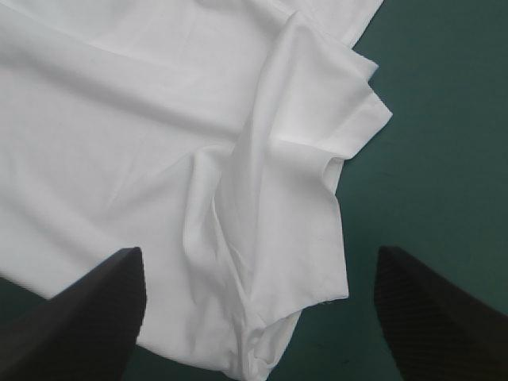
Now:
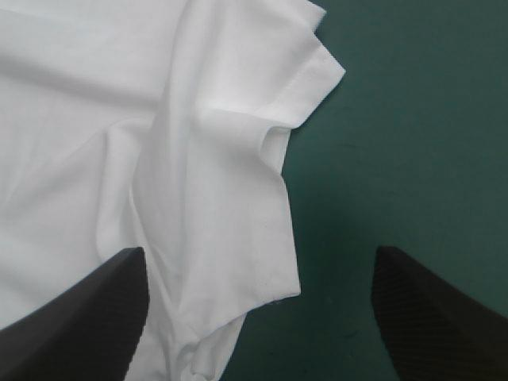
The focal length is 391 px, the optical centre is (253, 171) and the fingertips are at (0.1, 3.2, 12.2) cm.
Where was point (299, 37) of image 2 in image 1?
[355, 86]
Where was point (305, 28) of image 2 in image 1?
[360, 78]
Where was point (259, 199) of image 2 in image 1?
[317, 216]
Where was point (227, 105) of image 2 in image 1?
[294, 137]
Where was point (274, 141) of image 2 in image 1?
[331, 169]
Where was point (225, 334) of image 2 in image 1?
[283, 326]
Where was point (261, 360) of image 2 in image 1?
[313, 351]
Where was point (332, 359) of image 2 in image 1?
[373, 355]
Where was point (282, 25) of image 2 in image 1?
[342, 75]
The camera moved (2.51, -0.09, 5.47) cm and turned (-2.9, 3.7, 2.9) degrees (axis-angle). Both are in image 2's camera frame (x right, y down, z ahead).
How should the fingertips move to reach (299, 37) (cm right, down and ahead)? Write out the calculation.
Match in image 1: (355, 86)
Lens distortion: small
Corrected for the turn = (355, 86) rotated by (2.9, -3.7, -2.9) degrees = (325, 62)
Shift in x = 325 - 299 = 26 px
Pixels from centre = 325 - 253 = 72 px
Depth = (focal length * move right - pixels from centre * move ahead) / shift = (391 * 2.51 - 72 * 5.47) / 26 = (981.41 - 393.84) / 26 = 587.57 / 26 = 22.6 cm
Right of the camera = (x - centre x) * depth / focal length = (299 - 253) * 22.6 / 391 = 2.7 cm
Down from the camera = (y - centre y) * depth / focal length = (37 - 171) * 22.6 / 391 = -7.7 cm
From the fingertips = (right, down, depth) - fingertips = (2.7, -7.7, 22.6) - (0.1, 3.2, 12.2) = (2.6, -10.9, 10.4) cm
Between the fingers? no
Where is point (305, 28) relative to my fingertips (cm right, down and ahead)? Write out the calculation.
Match in image 1: (360, 78)
Lens distortion: small
Corrected for the turn = (360, 78) rotated by (2.9, -3.7, -2.9) degrees = (329, 54)
Shift in y = 54 - 28 = 26 px
Pixels from centre = 54 - 171 = -117 px
Depth = (focal length * move down - pixels from centre * move ahead) / shift = (391 * (-0.09) - (-117) * 5.47) / 26 = (-35.19 - (-639.99)) / 26 = 604.8 / 26 = 23.3 cm
Right of the camera = (x - centre x) * depth / focal length = (305 - 253) * 23.3 / 391 = 3.1 cm
Down from the camera = (y - centre y) * depth / focal length = (28 - 171) * 23.3 / 391 = -8.5 cm
From the fingertips = (right, down, depth) - fingertips = (3.1, -8.5, 23.3) - (0.1, 3.2, 12.2) = (3.0, -11.7, 11.1) cm
Between the fingers? no
